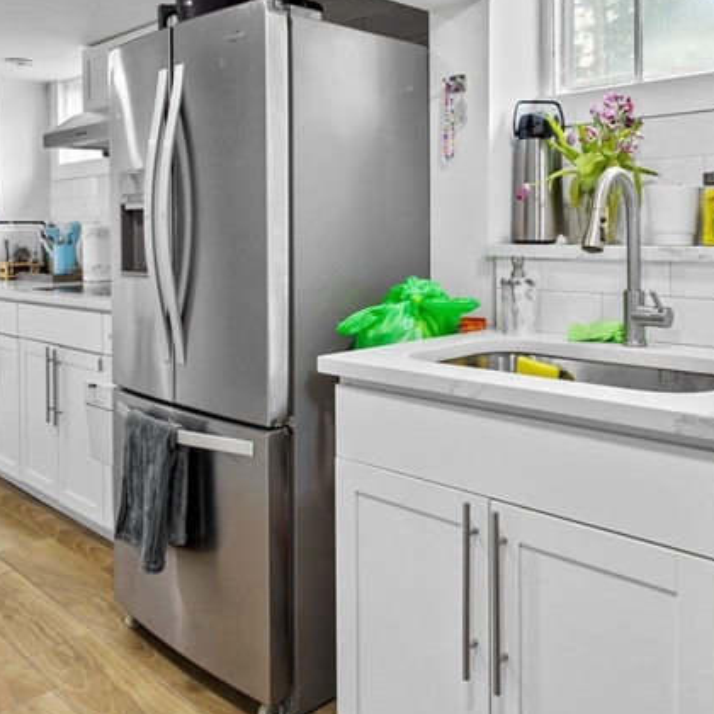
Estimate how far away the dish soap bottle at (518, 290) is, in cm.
223.0
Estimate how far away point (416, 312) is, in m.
2.14
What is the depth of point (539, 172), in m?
2.23
